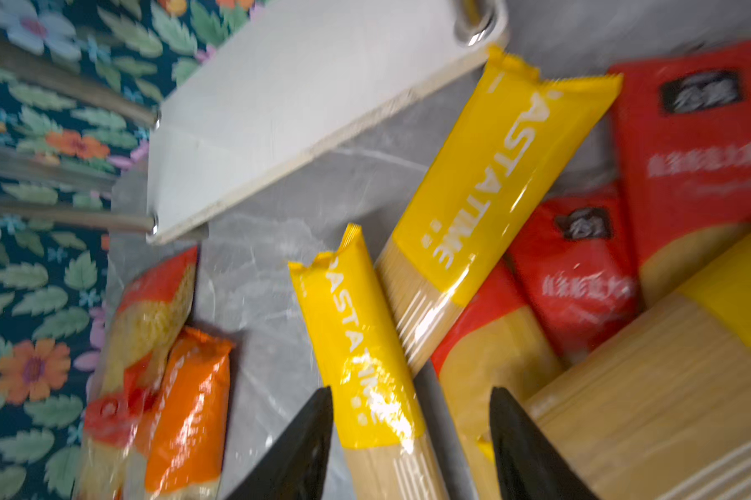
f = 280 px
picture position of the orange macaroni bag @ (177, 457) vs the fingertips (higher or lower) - Lower
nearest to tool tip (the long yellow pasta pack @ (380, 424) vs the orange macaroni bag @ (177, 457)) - The long yellow pasta pack
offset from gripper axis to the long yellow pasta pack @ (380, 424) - 2.0 cm left, then 12.5 cm down
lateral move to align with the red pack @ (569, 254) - 10.5 cm right
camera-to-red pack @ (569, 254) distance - 18.0 cm
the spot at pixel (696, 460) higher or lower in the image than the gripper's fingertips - Lower
